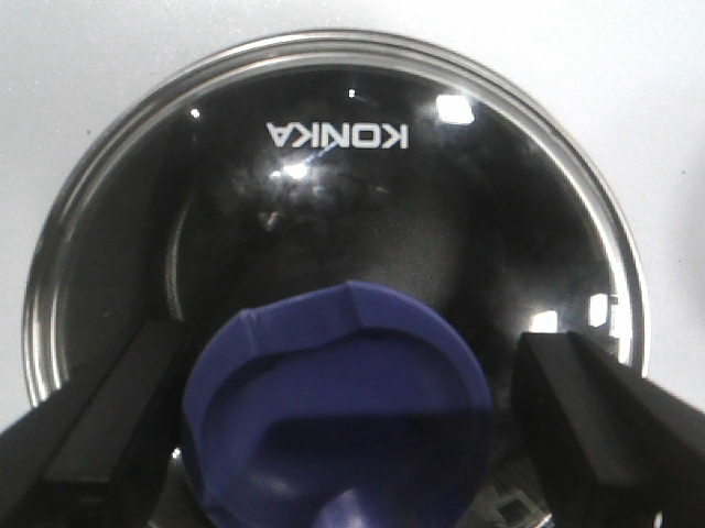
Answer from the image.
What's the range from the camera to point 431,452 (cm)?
Approx. 9.8 cm
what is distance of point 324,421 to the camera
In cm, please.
Approx. 9.8 cm
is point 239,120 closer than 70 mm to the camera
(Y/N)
N
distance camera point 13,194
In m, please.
Approx. 0.230 m
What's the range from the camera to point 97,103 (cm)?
Approx. 22.5 cm
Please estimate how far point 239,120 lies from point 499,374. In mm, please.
Approx. 113 mm
